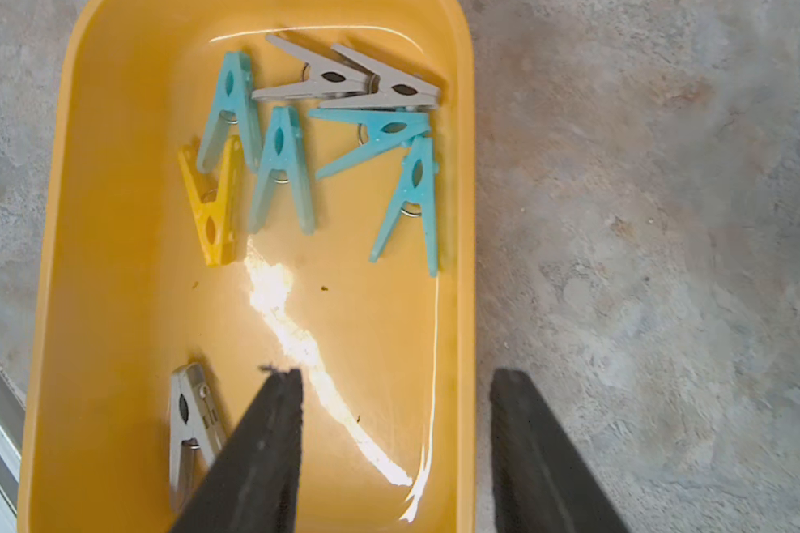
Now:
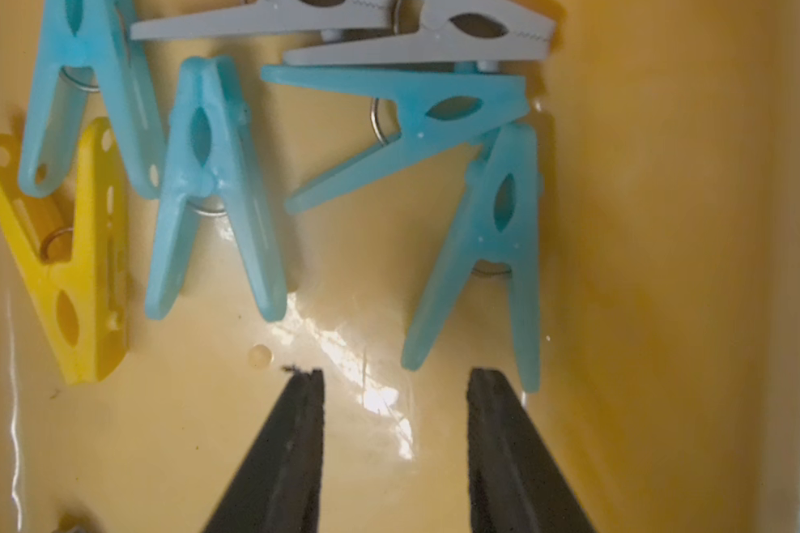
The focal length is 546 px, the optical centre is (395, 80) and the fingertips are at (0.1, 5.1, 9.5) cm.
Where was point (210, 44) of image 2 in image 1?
[285, 101]
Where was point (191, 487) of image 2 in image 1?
[256, 338]
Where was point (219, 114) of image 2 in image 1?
[287, 131]
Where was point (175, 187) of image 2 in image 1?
[265, 166]
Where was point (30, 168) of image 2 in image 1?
[201, 159]
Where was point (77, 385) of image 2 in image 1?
[210, 267]
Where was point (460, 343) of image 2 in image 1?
[395, 246]
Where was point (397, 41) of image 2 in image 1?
[368, 97]
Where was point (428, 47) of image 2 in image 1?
[382, 100]
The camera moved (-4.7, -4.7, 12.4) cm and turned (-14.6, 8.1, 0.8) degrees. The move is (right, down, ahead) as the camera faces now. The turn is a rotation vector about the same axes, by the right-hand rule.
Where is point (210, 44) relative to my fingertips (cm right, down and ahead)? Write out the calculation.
Same point in image 1: (285, 101)
Lens distortion: small
Without the rotation = (285, 101) rotated by (14.6, -8.1, -0.8) degrees = (197, -40)
Shift in y = -40 − 44 = -84 px
Pixels from centre = -40 − 80 = -120 px
Depth = (focal length × move down − pixels from centre × move ahead) ÷ shift = (546 × (-4.7) − (-120) × 12.4) ÷ (-84) = (-2566.2 − (-1488)) ÷ (-84) = -1078.2 ÷ (-84) = 12.8 cm
Right of the camera = (x − centre x) × depth ÷ focal length = (210 − 395) × 12.8 ÷ 546 = -4.3 cm
Down from the camera = (y − centre y) × depth ÷ focal length = (44 − 80) × 12.8 ÷ 546 = -0.8 cm
From the fingertips = (right, down, depth) − fingertips = (-4.3, -0.8, 12.8) − (0.1, 5.1, 9.5) = (-4.4, -5.9, 3.3) cm
Is that point where the fingertips would close? no
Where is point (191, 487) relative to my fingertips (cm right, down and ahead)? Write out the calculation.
Same point in image 1: (256, 338)
Lens distortion: small
Without the rotation = (256, 338) rotated by (14.6, -8.1, -0.8) degrees = (188, 193)
Shift in y = 193 − 487 = -294 px
Pixels from centre = 193 − 80 = 113 px
Depth = (focal length × move down − pixels from centre × move ahead) ÷ shift = (546 × (-4.7) − 113 × 12.4) ÷ (-294) = (-2566.2 − 1401.2) ÷ (-294) = -3967.4 ÷ (-294) = 13.5 cm
Right of the camera ≈ -5.0 cm
Down from the camera ≈ 9.4 cm
From the fingertips = (right, down, depth) − fingertips = (-5.0, 9.4, 13.5) − (0.1, 5.1, 9.5) = (-5.1, 4.3, 4.0) cm
Is that point where the fingertips would close? no
